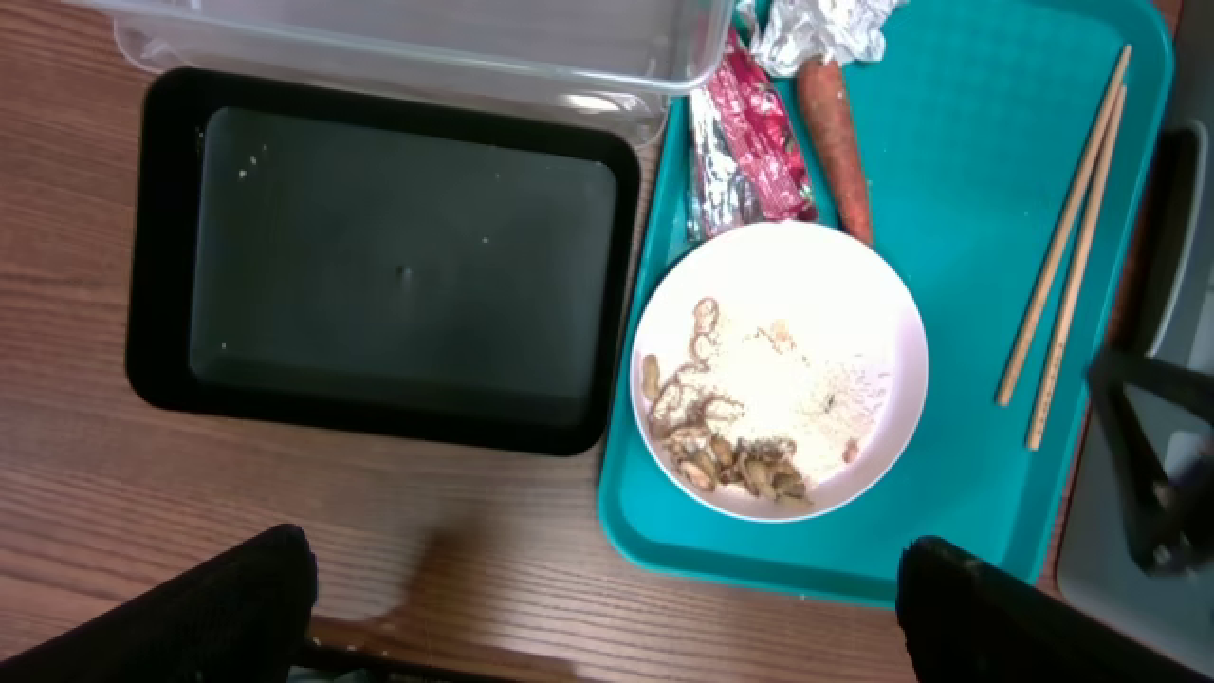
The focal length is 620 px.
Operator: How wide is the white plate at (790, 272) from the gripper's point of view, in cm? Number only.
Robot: 18.5
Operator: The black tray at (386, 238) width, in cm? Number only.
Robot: 19.8
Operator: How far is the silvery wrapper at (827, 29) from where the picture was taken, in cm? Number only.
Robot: 34.9
